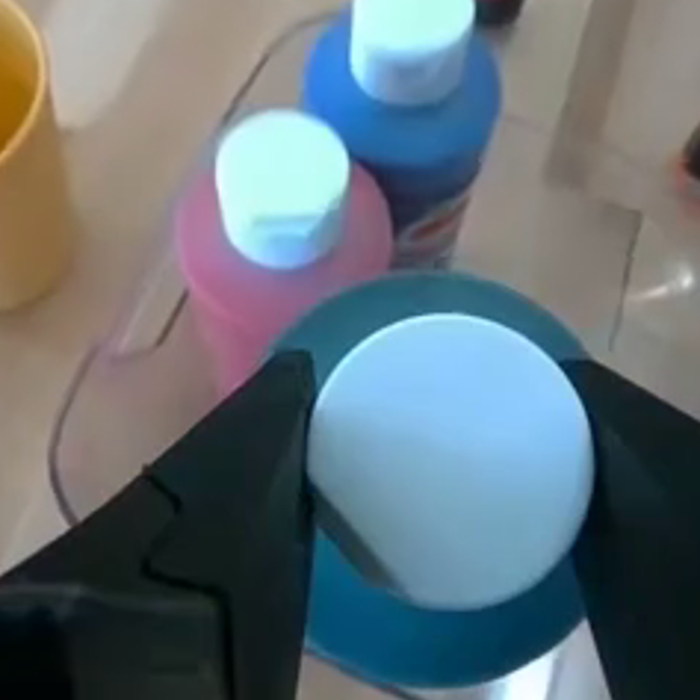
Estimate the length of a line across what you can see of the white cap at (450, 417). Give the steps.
True size ≈ 2.6 cm
Opposite edges: (450, 314), (450, 606)
Size in pixels = 606 - 314 = 292 px
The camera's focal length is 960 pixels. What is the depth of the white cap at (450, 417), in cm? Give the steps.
Distance = focal length · true size / size in pixels = 960 · 2.6 / 292 = 8.5 cm
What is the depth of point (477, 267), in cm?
36.8
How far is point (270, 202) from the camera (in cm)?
19.0
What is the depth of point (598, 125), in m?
0.400
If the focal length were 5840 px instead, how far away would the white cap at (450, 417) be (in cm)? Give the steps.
Distance = focal length · true size / size in pixels = 5840 · 2.6 / 292 = 52.0 cm
